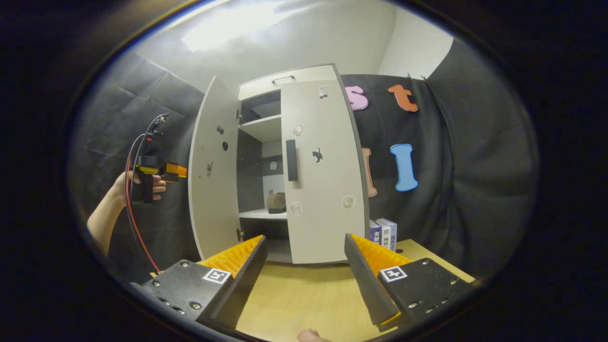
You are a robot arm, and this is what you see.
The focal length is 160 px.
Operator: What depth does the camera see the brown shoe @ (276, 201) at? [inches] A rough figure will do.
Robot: about 23 in
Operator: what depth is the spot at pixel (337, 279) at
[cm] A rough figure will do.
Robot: about 45 cm
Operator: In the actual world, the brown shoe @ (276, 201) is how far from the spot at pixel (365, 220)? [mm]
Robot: about 339 mm
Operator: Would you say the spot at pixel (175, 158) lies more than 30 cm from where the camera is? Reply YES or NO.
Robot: YES
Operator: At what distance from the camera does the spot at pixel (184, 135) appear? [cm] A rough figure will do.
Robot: about 72 cm
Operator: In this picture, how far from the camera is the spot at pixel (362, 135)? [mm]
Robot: about 825 mm
